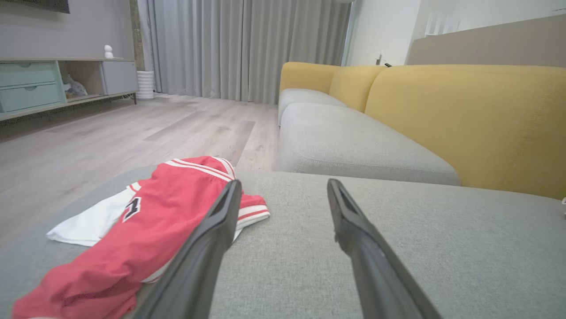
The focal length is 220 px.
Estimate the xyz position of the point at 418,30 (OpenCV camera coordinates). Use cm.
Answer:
(100.9, -103.2, 155.9)

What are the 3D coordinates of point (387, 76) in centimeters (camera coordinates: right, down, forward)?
(65.7, -58.1, 134.1)

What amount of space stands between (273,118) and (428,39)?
1.67m

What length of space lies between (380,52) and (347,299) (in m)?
2.46

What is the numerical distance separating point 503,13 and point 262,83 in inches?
113.80

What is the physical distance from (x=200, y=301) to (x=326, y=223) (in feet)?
0.80

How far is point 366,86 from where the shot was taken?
161.3 cm

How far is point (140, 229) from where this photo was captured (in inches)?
8.01

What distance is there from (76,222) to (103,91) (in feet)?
8.07

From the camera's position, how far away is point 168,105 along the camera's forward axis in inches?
106.13

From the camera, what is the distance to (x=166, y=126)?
1899mm

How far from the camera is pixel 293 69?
2.81 m

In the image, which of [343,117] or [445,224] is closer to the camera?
[445,224]

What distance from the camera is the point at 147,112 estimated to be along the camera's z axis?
88.81 inches

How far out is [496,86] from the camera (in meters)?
0.65

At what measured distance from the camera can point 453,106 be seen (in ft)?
2.62

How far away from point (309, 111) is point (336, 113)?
0.15m

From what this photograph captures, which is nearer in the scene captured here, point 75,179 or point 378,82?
point 75,179

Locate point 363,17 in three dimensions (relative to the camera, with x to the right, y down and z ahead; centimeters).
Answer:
(99.7, -187.1, 261.1)

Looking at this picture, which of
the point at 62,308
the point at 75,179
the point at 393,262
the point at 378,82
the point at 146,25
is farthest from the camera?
the point at 146,25

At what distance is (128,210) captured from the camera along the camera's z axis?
221 millimetres

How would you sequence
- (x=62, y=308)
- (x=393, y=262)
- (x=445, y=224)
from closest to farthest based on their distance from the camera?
(x=393, y=262) < (x=62, y=308) < (x=445, y=224)

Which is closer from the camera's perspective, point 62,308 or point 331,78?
point 62,308
